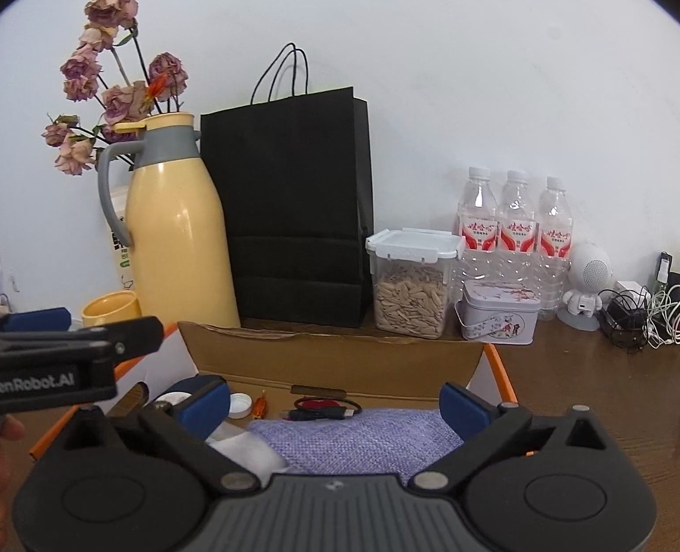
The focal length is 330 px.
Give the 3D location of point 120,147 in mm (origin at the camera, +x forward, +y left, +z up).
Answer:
(295, 249, 154)

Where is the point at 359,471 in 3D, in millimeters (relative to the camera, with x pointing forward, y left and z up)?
(146, -10, -99)

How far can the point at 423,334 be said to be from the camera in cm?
42.3

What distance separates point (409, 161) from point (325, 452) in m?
0.443

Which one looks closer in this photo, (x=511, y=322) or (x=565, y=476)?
(x=565, y=476)

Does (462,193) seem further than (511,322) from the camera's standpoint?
Yes

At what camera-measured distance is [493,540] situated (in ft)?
0.112

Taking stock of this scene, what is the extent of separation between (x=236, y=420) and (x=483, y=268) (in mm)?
387

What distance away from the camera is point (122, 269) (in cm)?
46.2

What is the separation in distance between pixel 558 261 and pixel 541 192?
0.109 metres

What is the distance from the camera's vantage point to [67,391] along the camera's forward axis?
0.087 m

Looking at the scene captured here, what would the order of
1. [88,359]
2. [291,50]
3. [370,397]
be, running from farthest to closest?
[291,50] > [370,397] > [88,359]

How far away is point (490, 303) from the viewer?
1.277 ft

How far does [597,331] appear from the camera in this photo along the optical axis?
1.347 feet

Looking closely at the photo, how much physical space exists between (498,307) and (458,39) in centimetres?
41.7

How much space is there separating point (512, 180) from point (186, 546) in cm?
52.4

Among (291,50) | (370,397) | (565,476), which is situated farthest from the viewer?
(291,50)

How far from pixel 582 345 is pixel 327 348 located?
376mm

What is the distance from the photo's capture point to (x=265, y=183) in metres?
0.446

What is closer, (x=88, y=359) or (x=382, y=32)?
(x=88, y=359)

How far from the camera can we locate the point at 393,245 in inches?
15.67

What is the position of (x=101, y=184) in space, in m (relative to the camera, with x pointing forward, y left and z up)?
(0.286, 0.264, 0.109)

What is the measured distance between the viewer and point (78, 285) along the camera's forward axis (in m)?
0.791
